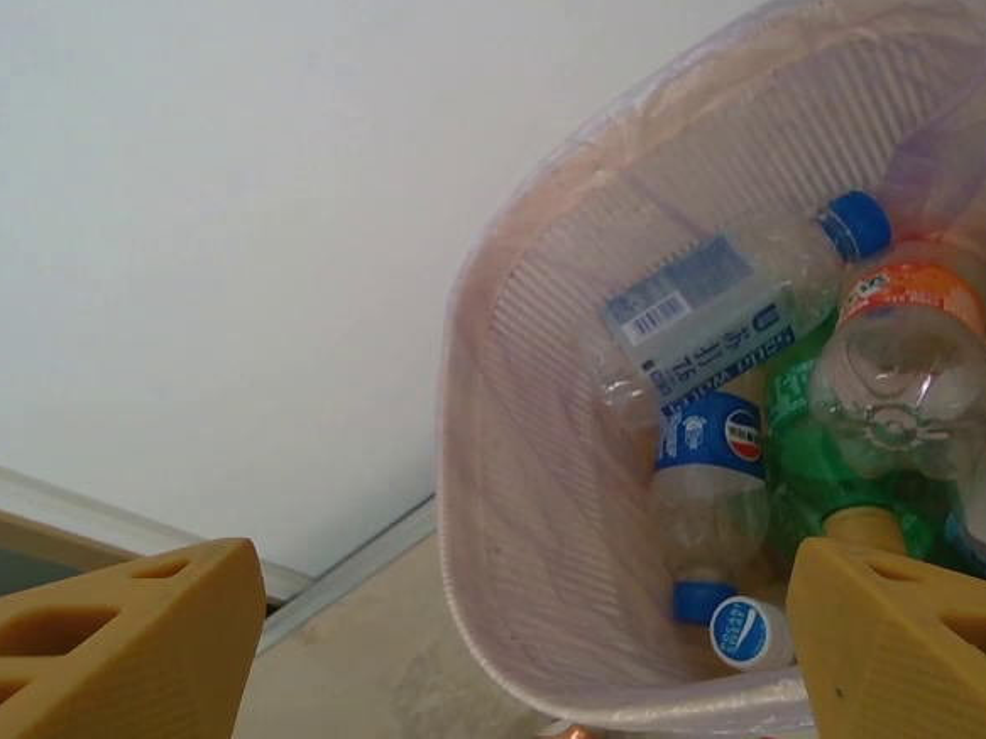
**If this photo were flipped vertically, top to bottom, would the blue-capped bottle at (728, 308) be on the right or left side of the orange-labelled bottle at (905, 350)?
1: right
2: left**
2: left

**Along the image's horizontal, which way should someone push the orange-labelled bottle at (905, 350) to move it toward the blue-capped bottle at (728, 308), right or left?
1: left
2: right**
1: left

